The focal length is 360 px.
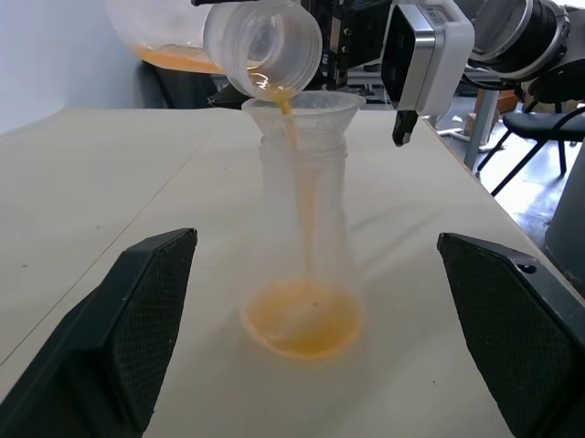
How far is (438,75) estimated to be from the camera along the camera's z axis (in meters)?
0.151

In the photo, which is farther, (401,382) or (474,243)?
(401,382)

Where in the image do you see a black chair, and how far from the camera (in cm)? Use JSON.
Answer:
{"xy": [559, 88], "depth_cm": 28.9}

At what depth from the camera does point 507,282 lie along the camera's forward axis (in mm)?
73

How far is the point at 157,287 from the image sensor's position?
0.073m

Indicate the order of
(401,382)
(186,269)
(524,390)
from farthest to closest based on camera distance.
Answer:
(401,382), (186,269), (524,390)

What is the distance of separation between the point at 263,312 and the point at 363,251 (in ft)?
0.363

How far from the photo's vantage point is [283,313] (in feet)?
0.822

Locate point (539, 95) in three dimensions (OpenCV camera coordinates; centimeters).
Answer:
(20.9, -10.7, 30.0)

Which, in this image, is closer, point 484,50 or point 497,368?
point 497,368

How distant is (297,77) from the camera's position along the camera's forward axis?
155 millimetres

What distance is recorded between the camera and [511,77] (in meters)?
0.301

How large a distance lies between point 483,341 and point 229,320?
0.192m

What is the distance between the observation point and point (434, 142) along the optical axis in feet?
1.821

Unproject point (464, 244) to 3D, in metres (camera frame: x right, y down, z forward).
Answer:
(0.044, 0.006, 0.091)

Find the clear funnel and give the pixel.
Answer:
(302, 109)

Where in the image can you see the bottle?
(303,229)

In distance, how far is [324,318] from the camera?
24.7 cm

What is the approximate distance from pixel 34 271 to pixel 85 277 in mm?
49

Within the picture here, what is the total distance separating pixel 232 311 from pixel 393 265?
0.447 feet
